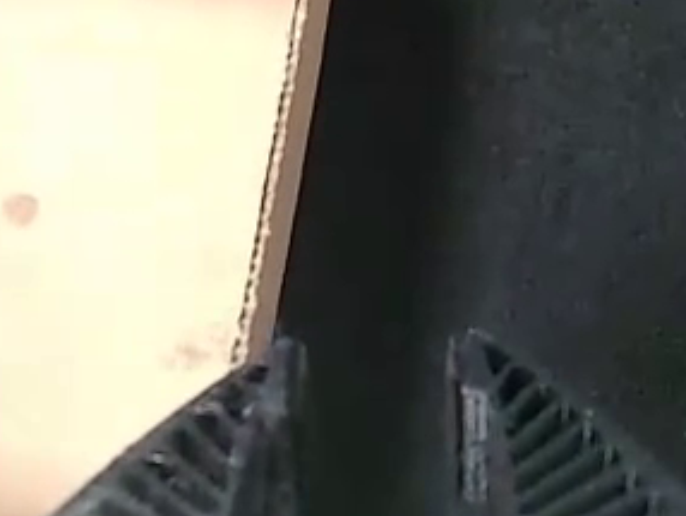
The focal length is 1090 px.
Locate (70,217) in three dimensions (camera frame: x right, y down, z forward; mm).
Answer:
(-50, -8, 204)

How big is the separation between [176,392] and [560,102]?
0.089 meters

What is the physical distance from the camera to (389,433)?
0.196 m

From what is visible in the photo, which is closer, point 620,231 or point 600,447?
point 600,447

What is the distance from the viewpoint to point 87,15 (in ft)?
0.692

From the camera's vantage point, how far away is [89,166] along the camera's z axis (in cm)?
20.5

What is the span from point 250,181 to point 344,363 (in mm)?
38

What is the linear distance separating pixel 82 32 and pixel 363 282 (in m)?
0.072

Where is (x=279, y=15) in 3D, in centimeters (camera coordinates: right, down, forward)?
(-1.2, -4.6, 20.8)

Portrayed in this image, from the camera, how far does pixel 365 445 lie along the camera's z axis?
0.196m

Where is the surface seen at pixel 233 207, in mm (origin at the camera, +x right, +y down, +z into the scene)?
(-20, -9, 202)

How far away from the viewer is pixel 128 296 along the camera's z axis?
0.201 meters

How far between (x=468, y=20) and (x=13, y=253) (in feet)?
0.314

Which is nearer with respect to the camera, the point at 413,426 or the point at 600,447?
the point at 600,447

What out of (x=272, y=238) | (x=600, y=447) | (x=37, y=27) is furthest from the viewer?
(x=37, y=27)

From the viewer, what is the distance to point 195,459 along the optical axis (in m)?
0.113

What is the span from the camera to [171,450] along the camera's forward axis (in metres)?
0.114

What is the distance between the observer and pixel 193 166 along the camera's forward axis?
204 mm

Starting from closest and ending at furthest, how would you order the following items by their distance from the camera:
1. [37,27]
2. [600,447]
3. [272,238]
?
[600,447]
[272,238]
[37,27]

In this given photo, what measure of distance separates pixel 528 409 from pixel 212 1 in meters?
0.121

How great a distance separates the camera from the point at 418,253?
0.202m

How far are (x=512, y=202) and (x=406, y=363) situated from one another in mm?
36
